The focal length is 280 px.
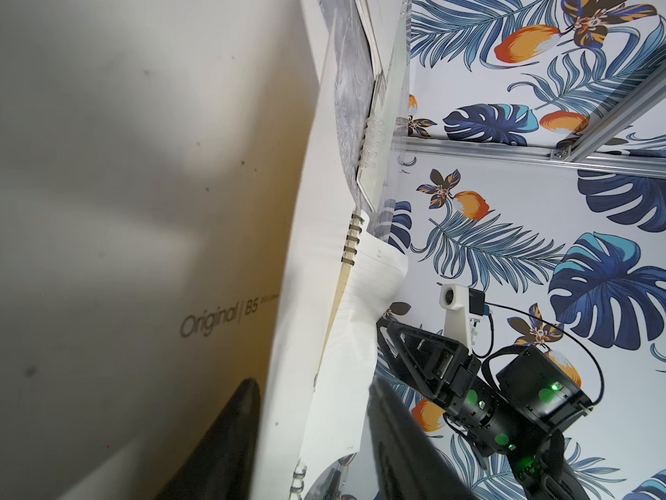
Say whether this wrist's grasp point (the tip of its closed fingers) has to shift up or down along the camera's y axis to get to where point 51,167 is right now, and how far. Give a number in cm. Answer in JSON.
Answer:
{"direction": "up", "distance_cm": 5.9}

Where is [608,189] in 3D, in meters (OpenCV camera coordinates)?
(0.663, -0.137, 0.706)

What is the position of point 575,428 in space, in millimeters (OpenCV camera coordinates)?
(526, 363, 657)

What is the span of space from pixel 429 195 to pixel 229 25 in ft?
2.659

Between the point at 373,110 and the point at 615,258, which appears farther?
the point at 615,258

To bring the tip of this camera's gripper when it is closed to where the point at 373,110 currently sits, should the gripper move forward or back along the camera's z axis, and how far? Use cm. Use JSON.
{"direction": "forward", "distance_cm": 17.0}

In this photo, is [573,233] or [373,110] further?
[573,233]

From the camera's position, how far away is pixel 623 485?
0.627 m

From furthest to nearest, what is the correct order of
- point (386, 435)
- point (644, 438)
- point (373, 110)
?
point (644, 438) → point (373, 110) → point (386, 435)

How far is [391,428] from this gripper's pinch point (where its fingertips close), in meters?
0.030

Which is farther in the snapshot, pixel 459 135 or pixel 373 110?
pixel 459 135

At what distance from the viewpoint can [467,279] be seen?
29.81 inches

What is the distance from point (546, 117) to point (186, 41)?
79.7 cm

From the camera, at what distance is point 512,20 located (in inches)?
17.52

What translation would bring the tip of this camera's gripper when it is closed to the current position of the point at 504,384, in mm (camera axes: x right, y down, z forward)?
(220, 111, 275)

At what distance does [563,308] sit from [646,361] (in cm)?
16.4

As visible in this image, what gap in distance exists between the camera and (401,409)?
0.263 feet

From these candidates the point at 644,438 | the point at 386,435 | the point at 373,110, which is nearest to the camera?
the point at 386,435

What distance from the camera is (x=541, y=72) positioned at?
523 millimetres

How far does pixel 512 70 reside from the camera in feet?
1.748

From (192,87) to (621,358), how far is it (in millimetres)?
922

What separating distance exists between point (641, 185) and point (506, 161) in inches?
11.12

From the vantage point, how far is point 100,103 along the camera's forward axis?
0.047m

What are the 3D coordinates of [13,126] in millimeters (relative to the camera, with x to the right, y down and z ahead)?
(-47, -17, 38)

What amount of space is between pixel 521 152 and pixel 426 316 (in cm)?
47.3

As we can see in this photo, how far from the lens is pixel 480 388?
37.4cm

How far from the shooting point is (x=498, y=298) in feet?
2.400
